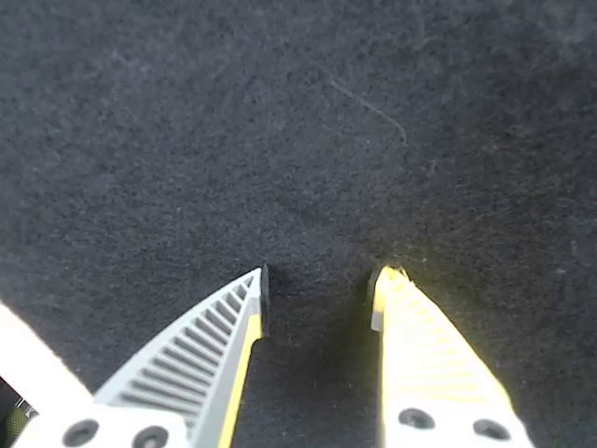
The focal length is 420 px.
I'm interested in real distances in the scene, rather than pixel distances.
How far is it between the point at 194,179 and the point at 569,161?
4.95 inches

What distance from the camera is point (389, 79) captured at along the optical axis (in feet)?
0.434

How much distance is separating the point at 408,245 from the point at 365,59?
0.065 metres

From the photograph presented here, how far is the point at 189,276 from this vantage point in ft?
0.541

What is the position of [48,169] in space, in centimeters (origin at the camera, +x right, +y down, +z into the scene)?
(-9.1, -2.1, 15.4)

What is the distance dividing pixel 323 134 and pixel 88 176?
0.087m

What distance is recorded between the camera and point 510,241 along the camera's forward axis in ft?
0.484

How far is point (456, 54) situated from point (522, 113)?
28 mm

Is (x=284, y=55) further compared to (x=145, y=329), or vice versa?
(x=145, y=329)

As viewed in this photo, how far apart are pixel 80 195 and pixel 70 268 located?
0.032 meters

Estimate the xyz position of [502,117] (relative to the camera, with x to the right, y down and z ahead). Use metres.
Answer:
(0.065, -0.034, 0.134)

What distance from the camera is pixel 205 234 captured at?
15.8 centimetres

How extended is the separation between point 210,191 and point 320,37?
0.064 m

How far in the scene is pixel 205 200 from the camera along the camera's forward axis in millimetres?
153

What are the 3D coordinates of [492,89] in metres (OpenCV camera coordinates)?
(0.060, -0.042, 0.131)

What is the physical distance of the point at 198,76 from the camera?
13.8cm

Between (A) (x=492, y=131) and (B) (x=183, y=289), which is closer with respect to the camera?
(A) (x=492, y=131)

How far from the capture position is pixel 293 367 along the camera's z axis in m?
0.175

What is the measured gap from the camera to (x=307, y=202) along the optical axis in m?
0.150

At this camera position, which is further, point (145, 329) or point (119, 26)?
point (145, 329)

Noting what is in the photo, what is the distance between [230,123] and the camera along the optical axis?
142 mm
